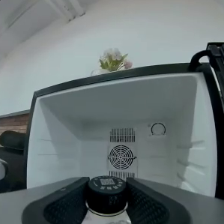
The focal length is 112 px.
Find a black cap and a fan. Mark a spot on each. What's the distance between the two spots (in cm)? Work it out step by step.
Black cap: pixel (106, 196), depth ≈ 8.2 cm
Fan: pixel (121, 155), depth ≈ 36.8 cm
Offset in the image plane ≈ 6.6 cm
Depth offset = 36.8 - 8.2 = 28.6 cm
Straight-line distance = √(offset in the image plane² + depth offset²) = √(6.6² + 28.6²) = 29.4 cm
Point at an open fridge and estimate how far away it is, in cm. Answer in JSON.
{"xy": [65, 150], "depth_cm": 36.3}
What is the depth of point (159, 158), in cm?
33.2
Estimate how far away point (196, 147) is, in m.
0.175
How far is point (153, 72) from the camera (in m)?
0.181
